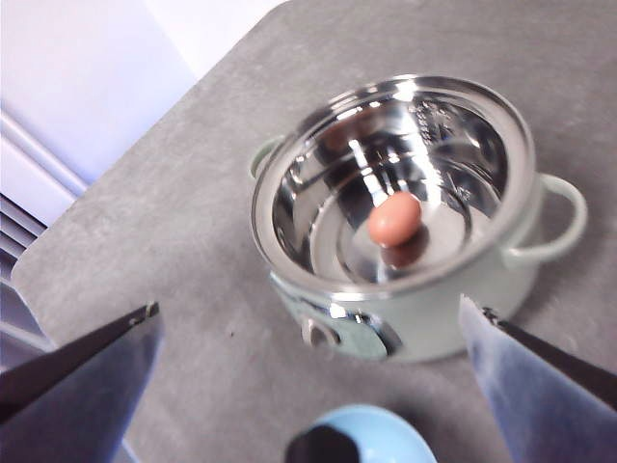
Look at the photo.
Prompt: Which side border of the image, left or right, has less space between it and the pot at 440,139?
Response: right

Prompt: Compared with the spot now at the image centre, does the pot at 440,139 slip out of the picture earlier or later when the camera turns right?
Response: later

